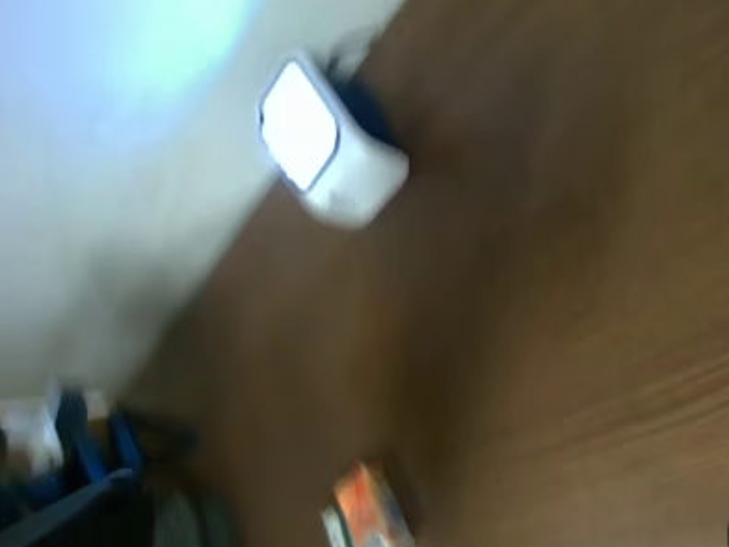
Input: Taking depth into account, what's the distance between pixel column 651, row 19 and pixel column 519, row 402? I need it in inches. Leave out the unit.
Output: 10.6
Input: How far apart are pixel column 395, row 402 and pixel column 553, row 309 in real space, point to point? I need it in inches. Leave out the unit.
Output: 7.5
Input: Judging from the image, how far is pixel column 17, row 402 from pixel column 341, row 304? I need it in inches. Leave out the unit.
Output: 31.4
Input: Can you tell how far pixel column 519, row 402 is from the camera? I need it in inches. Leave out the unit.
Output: 16.8
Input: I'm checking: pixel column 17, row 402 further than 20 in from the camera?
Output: Yes.
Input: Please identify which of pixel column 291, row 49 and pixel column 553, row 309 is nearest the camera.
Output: pixel column 553, row 309
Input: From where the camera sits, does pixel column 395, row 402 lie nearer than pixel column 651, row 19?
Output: No.
